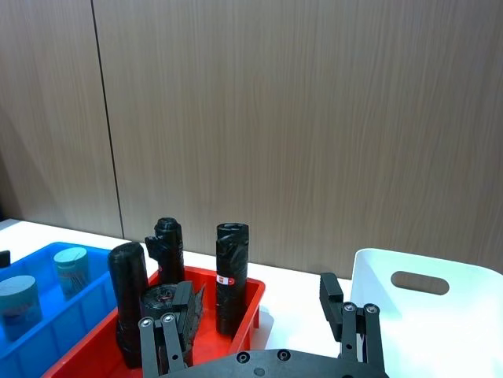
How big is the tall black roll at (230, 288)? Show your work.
Actual size ≈ 16.3 cm
Opposite edges: (228, 334), (233, 223)
Apparent size = √((233 − 228)² + (334 − 223)²) = 111 px
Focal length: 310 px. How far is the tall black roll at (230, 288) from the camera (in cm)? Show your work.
Distance from the camera = focal length × actual size / apparent size = 310 × 16.3 / 111 = 45.5 cm
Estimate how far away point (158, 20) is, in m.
0.562
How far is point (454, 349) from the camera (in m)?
0.431
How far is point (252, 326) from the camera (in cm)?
44.9
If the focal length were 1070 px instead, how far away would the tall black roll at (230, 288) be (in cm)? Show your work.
Distance from the camera = focal length × actual size / apparent size = 1070 × 16.3 / 111 = 157.1 cm
